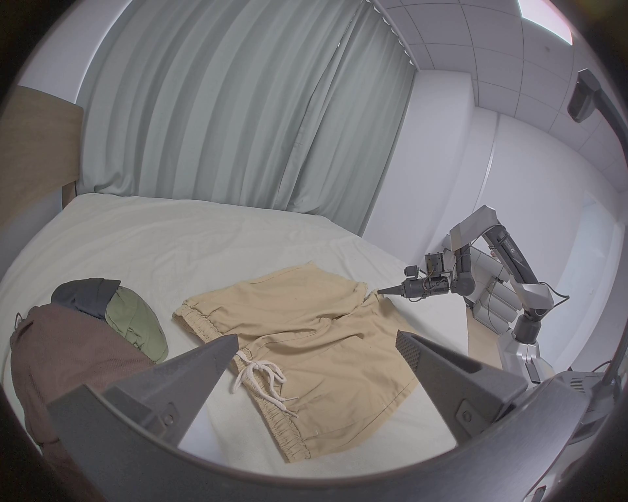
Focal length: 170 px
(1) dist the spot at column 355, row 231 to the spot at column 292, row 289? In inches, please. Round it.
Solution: Estimated: 77 inches.
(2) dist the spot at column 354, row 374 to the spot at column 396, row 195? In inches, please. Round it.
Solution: Estimated: 90 inches.
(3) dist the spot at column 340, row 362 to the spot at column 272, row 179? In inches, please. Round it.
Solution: Estimated: 51 inches.
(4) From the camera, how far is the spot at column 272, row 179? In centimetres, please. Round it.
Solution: The depth is 126 centimetres.
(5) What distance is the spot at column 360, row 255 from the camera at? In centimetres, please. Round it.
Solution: The camera is 93 centimetres from the spot at column 360, row 255.
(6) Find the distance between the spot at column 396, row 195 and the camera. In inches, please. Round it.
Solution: It's about 81 inches away.
